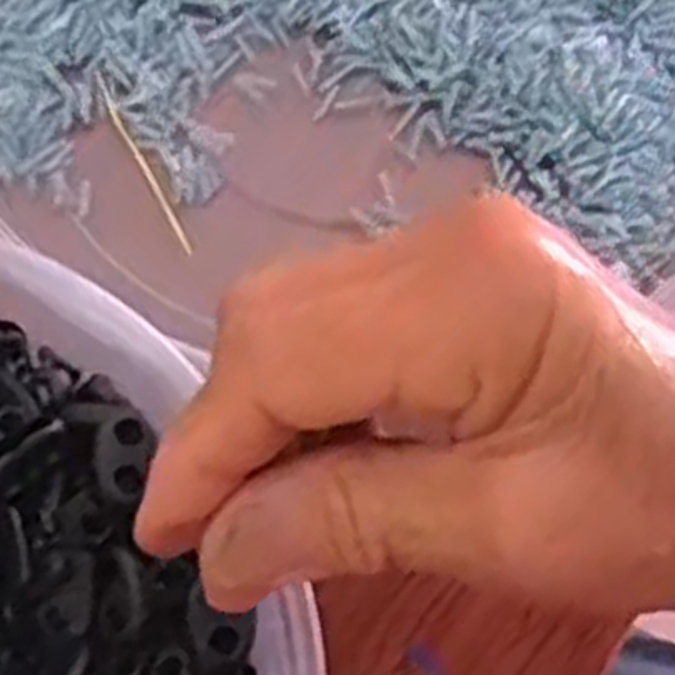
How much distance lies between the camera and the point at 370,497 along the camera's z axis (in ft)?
0.730

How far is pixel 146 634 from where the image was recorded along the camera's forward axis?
0.918ft

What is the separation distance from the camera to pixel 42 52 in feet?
1.201

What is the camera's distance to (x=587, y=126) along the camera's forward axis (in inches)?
14.11

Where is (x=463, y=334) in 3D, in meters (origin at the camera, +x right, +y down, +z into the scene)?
(0.019, 0.000, 0.202)

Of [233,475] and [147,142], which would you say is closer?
[233,475]

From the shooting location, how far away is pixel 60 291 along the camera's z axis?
0.985ft

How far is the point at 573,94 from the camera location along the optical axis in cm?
35.8

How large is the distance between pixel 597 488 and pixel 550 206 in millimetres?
159

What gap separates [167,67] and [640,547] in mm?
214

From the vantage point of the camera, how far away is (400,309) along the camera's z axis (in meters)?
0.205

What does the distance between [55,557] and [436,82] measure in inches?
6.68

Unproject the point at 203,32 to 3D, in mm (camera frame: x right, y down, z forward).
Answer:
(-38, -85, 374)

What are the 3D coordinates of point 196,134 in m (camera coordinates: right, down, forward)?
(-0.038, -0.055, 0.361)

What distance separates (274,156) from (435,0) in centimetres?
6.6

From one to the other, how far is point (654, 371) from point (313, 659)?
98 millimetres

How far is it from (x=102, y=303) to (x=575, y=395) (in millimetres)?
131

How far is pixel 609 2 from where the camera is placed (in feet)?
1.242

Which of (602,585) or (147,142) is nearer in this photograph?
(602,585)

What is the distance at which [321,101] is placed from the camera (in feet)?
1.207
